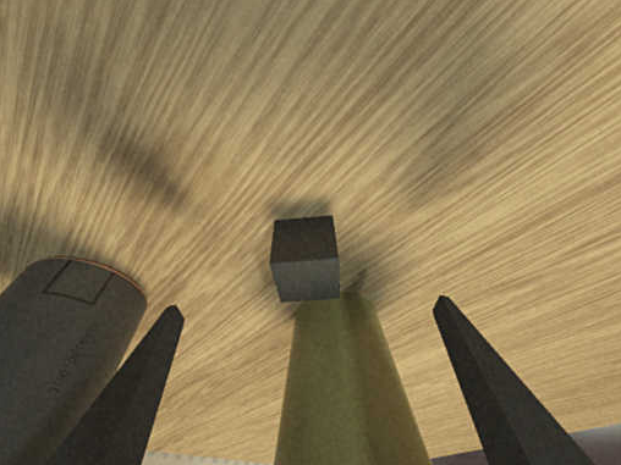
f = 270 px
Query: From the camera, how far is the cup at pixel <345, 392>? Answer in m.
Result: 0.129 m.
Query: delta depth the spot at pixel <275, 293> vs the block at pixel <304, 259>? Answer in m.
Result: 0.064 m.
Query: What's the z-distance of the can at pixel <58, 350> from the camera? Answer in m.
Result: 0.120 m.
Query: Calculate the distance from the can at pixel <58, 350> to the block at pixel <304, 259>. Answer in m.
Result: 0.116 m.
